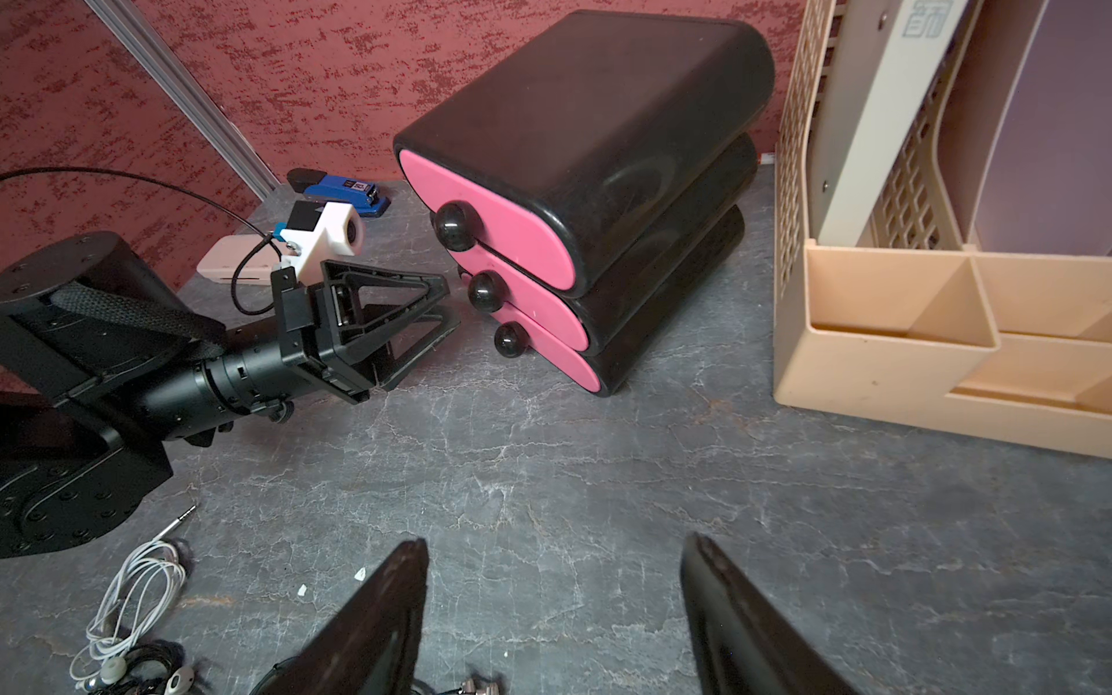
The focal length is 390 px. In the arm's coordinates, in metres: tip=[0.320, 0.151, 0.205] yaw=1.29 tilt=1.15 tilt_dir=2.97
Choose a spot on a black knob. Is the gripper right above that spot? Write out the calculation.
Black knob: at (457, 220)
Spot straight below the gripper: (624, 630)
Error right in the picture ≈ -0.067 m
Error up in the picture ≈ 0.184 m
Picture right, in the arm's axes = (cos(yaw), sin(yaw)) = (cos(1.29), sin(1.29)) = (0.277, 0.961)
Picture up, in the arm's axes = (-sin(yaw), cos(yaw)) = (-0.961, 0.277)
Move = error right × picture right + error up × picture up = -0.067 × (0.277, 0.961) + 0.184 × (-0.961, 0.277) = (-0.195, -0.013) m
New position = tip + move = (0.320, 0.151) + (-0.195, -0.013) = (0.125, 0.138) m
Length of the move = √((-0.195)² + (-0.013)²) = 0.195 m
Lined up (within 0.02 m)? 0.195 ≥ 0.02, so no
